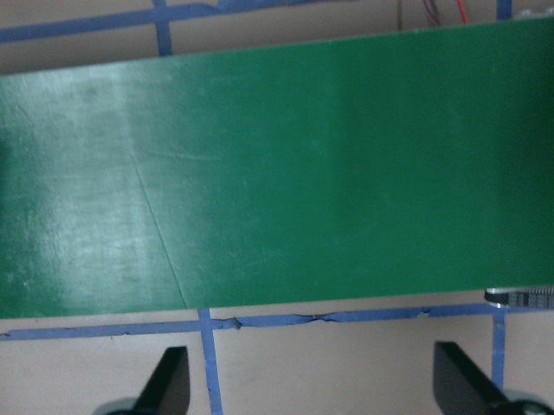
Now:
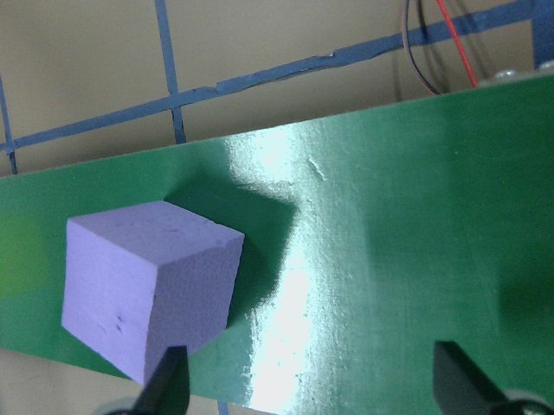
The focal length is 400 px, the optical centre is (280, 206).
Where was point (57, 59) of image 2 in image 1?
out of view
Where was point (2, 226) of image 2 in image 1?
out of view
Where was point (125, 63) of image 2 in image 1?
out of view
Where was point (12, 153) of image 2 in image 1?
out of view
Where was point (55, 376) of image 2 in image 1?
out of view
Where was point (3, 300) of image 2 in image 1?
out of view
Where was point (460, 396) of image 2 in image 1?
on the gripper
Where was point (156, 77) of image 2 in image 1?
out of view
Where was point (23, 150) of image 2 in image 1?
out of view
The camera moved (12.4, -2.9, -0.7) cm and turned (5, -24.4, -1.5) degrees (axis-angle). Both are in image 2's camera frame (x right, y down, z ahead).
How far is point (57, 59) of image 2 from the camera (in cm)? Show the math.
Match in image 1: out of view, so can't triangulate
Depth ≈ 36.5 cm
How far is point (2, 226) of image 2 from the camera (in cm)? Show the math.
Match in image 1: out of view, so can't triangulate
Depth ≈ 32.0 cm
